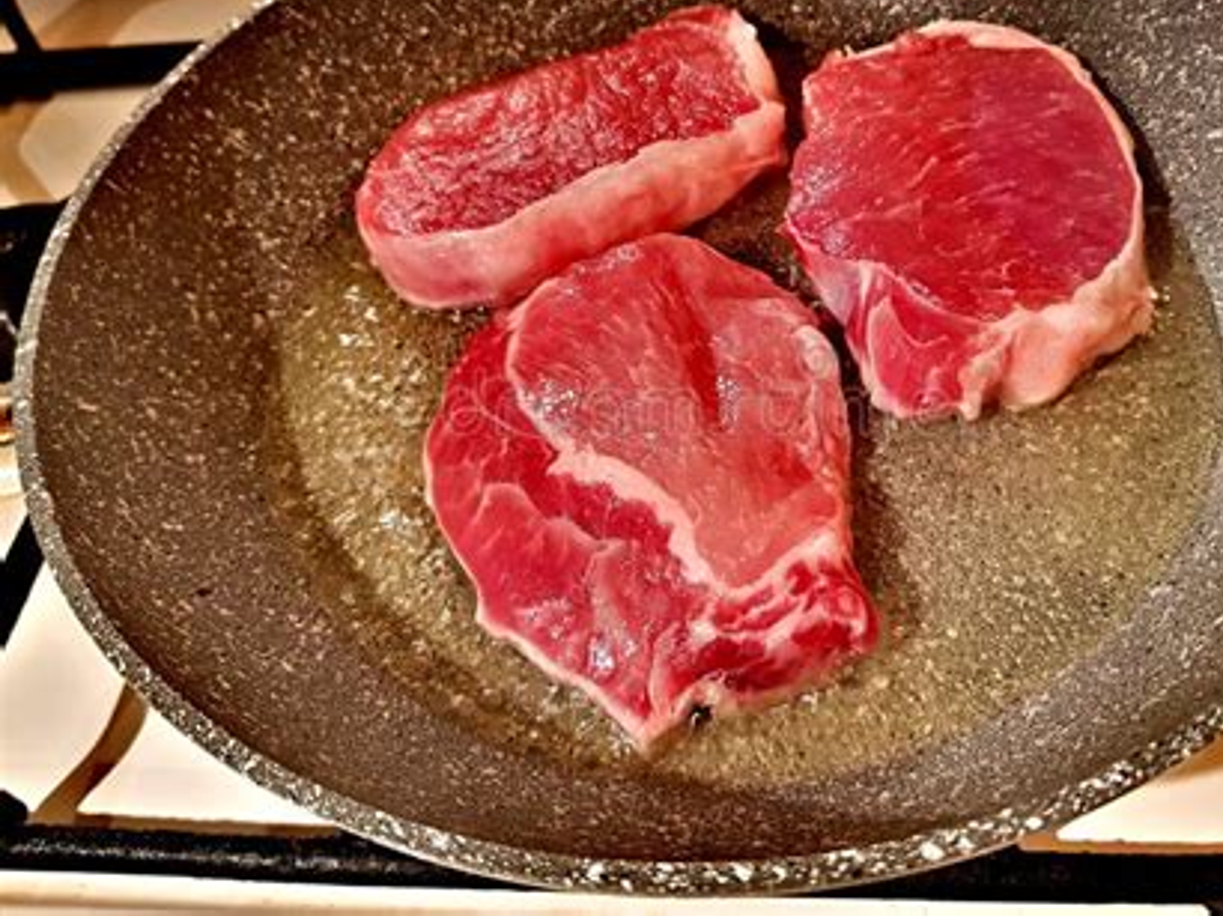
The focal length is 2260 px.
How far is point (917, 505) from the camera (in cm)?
52.1
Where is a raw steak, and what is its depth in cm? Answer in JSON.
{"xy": [654, 487], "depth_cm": 50.2}
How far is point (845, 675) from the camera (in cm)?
49.1
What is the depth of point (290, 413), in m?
0.55
